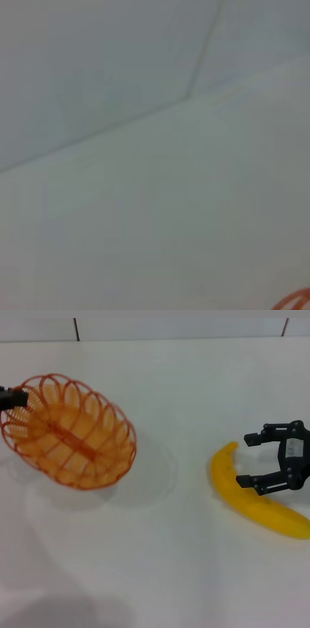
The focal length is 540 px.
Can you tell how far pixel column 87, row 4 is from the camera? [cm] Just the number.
42.5
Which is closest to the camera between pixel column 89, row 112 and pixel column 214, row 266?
pixel column 214, row 266
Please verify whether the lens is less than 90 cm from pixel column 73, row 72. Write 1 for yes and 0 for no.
1
